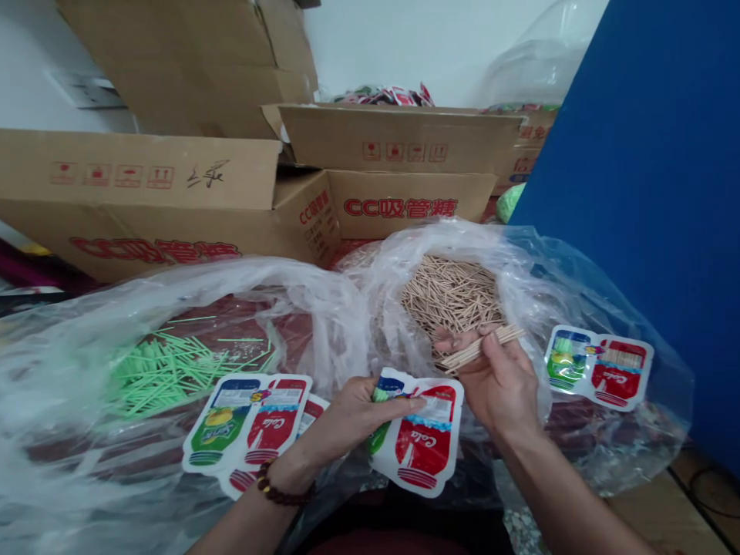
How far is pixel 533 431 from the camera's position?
192mm

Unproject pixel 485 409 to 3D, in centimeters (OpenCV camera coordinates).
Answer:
(11.1, 16.8, 21.8)

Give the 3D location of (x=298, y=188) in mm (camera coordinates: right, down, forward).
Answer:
(-125, -210, 454)

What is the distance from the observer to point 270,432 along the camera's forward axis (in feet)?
1.06

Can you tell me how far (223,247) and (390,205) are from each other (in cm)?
40.1

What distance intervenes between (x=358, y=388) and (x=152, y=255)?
507 millimetres

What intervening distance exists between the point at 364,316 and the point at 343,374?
125 mm

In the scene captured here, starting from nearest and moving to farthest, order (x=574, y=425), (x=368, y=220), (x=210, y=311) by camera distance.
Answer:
(x=574, y=425) < (x=210, y=311) < (x=368, y=220)

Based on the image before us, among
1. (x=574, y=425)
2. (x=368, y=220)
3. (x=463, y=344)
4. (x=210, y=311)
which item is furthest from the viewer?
(x=368, y=220)

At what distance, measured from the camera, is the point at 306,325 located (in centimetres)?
47.8

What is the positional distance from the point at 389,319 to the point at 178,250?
412mm

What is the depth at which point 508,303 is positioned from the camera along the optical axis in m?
0.40

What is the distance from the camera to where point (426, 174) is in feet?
1.85

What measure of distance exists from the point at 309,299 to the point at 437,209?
468 mm

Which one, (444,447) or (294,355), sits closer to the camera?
(444,447)

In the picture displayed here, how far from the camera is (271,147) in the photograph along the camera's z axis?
37.8 centimetres

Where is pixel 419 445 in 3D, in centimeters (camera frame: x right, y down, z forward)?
(5.0, 22.4, 23.7)

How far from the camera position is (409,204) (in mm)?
634

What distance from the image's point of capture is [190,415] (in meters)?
0.37

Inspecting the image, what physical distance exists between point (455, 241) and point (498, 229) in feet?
0.26

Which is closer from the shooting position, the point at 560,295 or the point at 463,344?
the point at 463,344

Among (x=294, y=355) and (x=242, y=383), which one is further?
(x=294, y=355)

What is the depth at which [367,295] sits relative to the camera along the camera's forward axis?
15.54 inches
